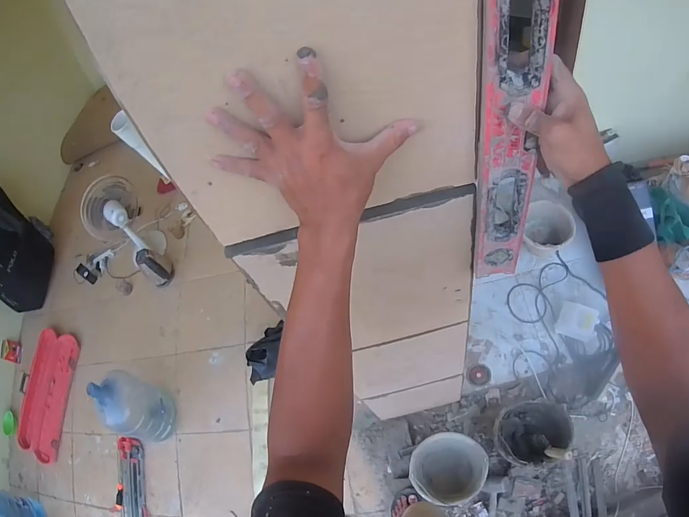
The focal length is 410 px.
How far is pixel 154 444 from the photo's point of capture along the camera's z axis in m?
1.624

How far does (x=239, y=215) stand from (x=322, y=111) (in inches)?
7.19

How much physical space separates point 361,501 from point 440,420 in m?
0.455

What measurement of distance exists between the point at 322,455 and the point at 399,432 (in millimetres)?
1199

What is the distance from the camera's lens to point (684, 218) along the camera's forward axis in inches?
52.66

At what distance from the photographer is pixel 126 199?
2011 mm

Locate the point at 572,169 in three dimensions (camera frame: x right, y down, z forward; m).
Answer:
(0.208, -0.083, 0.328)

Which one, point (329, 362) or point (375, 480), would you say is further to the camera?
point (375, 480)

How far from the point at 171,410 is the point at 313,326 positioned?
5.310 feet

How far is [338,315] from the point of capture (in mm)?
378

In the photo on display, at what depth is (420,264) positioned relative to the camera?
60.6 cm

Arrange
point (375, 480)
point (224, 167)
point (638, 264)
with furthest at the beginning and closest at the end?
point (375, 480)
point (224, 167)
point (638, 264)

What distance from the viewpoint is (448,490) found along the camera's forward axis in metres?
1.268

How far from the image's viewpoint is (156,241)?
2.260m

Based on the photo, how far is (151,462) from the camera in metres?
1.593

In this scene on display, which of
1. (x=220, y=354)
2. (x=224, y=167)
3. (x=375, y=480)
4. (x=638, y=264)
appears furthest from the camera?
(x=220, y=354)

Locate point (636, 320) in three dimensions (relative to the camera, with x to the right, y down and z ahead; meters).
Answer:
(0.270, 0.062, 0.308)

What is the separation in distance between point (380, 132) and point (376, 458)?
4.596 feet

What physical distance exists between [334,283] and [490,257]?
0.292 m

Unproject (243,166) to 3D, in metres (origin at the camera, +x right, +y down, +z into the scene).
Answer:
(-0.099, -0.086, 0.379)

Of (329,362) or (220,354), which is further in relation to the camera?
(220,354)

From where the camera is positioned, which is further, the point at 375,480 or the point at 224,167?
the point at 375,480

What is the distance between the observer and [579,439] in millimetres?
1320
